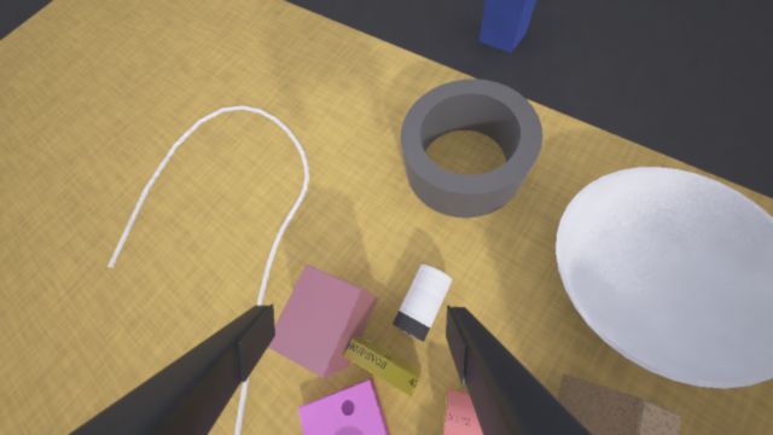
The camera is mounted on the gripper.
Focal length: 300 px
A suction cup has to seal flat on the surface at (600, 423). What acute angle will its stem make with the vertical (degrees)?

90

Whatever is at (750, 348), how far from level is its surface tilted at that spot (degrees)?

58

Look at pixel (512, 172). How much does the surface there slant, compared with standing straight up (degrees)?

89

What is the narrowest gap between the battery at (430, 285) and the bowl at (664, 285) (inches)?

2.8

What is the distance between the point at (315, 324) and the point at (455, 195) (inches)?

5.1

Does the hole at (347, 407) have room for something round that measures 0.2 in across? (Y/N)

Y.

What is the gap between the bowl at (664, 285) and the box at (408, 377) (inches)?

4.2

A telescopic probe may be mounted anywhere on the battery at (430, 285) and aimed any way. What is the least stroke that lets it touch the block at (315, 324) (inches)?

0.8

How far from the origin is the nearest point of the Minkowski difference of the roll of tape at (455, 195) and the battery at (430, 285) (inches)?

2.0

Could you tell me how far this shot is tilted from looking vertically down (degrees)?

23

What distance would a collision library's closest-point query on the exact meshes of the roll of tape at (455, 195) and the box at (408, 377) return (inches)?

4.7

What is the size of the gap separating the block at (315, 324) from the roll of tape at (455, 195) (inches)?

3.5

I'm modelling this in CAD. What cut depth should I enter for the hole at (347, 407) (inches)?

0.3

